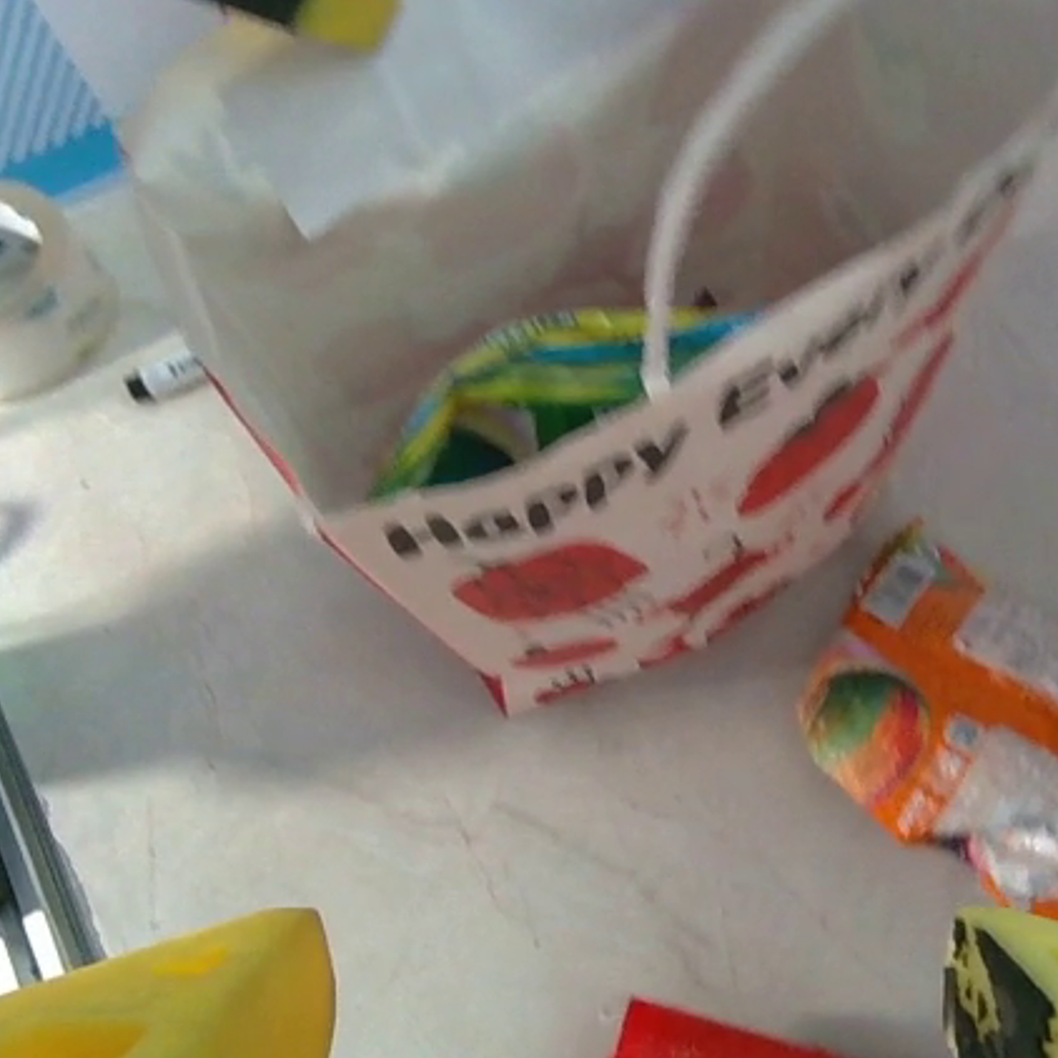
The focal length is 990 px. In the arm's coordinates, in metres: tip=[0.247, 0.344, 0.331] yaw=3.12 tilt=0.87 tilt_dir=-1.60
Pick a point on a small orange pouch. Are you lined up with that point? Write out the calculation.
Small orange pouch: pixel (1011, 725)
Where the gripper would land if it went straight down: (639, 1007)
Error right in the image ≈ 0.140 m
Error up in the image ≈ 0.095 m
Image right, in the arm's axes = (cos(yaw), sin(yaw)) = (cos(3.12), sin(3.12)) = (-1.000, 0.022)
Image up, in the arm's axes = (-sin(yaw), cos(yaw)) = (-0.022, -1.000)
Move = error right * image right + error up * image up = 0.140 * (-1.000, 0.022) + 0.095 * (-0.022, -1.000) = (-0.142, -0.092) m
New position = tip + move = (0.247, 0.344) + (-0.142, -0.092) = (0.105, 0.252) m
Distance to move = sqrt((-0.142)^2 + (-0.092)^2) = 0.169 m
Lined up (within 0.02 m)? 0.169 >= 0.02, so no
